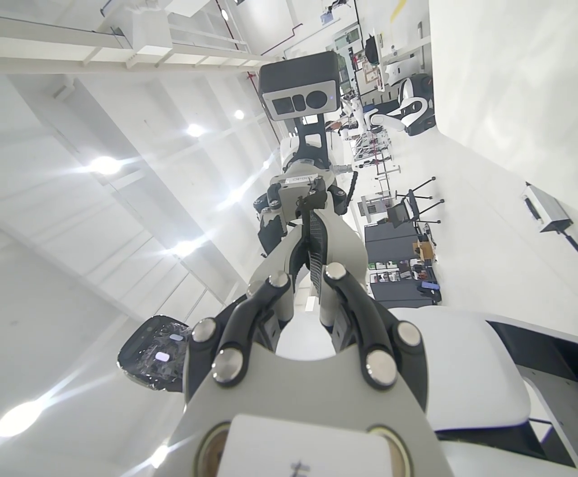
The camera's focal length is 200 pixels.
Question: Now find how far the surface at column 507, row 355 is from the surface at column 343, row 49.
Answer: ~6.95 m

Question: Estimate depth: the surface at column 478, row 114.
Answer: ~0.35 m

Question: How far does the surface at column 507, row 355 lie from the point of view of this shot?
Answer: ~0.28 m

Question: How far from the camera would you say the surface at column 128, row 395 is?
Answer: ~3.75 m

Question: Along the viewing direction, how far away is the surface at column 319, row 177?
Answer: ~0.20 m

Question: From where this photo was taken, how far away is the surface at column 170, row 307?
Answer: ~4.43 m

